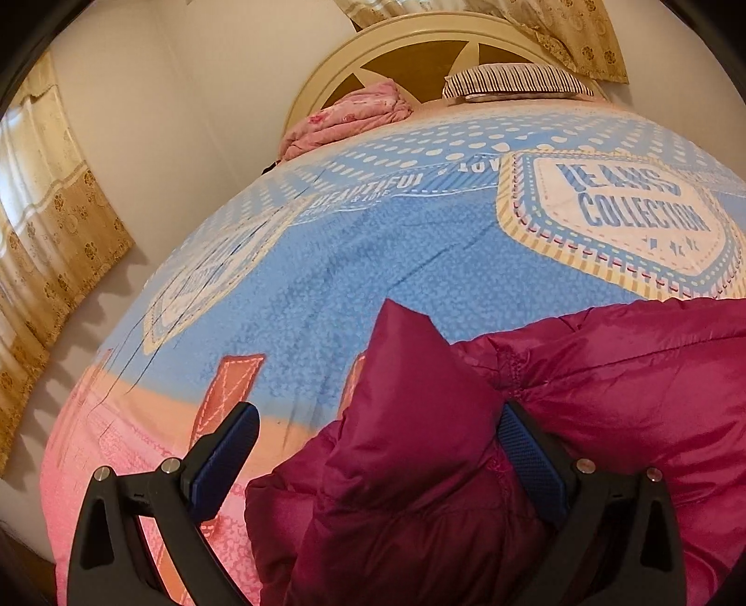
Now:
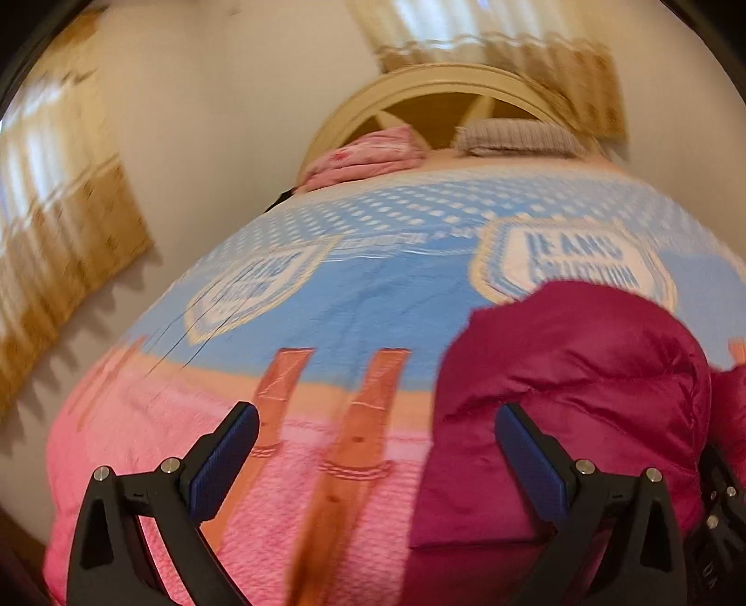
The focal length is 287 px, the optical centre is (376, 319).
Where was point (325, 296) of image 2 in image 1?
[287, 271]
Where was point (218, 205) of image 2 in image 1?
[200, 192]
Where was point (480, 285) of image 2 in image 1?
[517, 230]
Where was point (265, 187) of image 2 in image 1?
[247, 166]
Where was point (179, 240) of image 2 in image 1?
[162, 234]
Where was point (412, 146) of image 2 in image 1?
[397, 99]
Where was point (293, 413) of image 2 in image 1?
hidden
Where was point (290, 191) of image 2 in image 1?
[272, 166]
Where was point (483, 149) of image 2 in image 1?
[477, 94]
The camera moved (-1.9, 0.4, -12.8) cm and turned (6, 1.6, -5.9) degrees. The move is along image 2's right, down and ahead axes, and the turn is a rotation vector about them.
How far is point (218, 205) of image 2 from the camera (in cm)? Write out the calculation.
Same point in image 1: (200, 192)
Lens distortion: too large to triangulate
Depth by eye ≈ 166.8 cm
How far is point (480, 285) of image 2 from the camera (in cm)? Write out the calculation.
Same point in image 1: (517, 230)
Lens distortion: too large to triangulate
Depth by eye ≈ 33.4 cm
